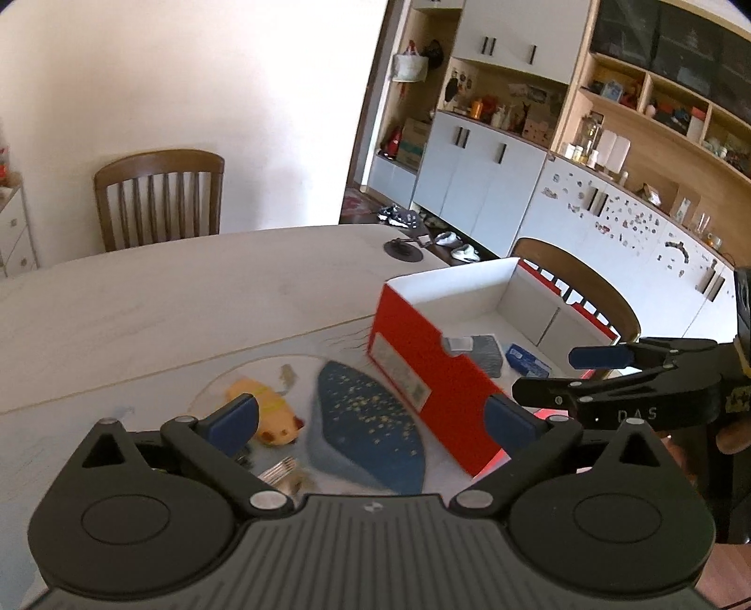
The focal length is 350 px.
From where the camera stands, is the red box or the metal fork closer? The metal fork
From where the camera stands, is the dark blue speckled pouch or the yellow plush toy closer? The yellow plush toy
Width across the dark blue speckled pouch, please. 0.12 m
